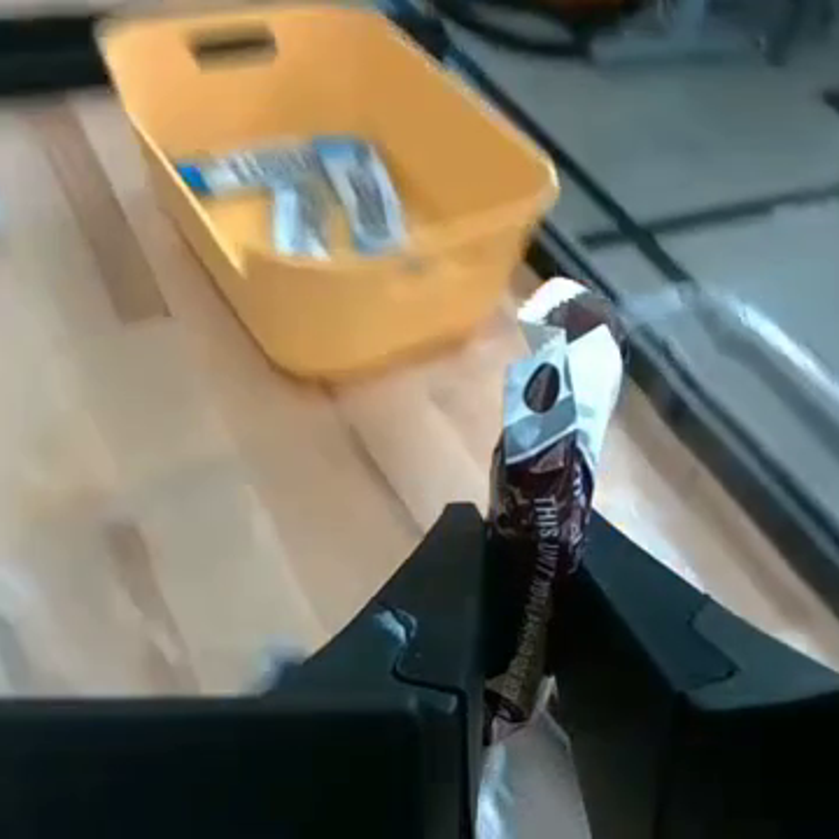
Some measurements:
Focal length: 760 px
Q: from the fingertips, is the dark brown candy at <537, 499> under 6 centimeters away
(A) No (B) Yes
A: (B) Yes
